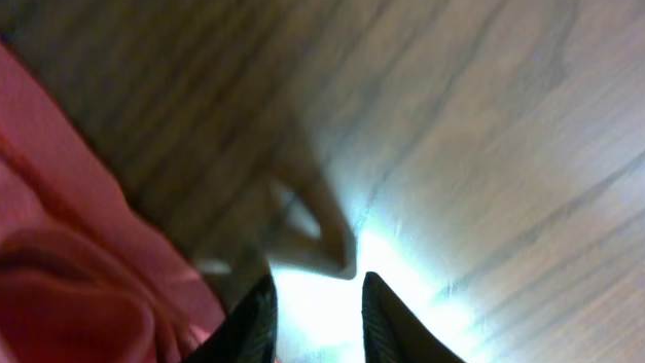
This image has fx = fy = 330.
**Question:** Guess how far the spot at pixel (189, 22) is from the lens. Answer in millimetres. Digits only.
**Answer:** 69

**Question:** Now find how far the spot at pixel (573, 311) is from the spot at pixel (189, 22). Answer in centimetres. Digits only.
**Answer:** 17.2

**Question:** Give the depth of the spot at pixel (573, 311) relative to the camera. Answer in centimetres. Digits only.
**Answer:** 13.8

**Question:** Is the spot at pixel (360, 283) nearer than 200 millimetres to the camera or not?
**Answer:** Yes.

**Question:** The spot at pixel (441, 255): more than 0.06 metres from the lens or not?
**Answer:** Yes.

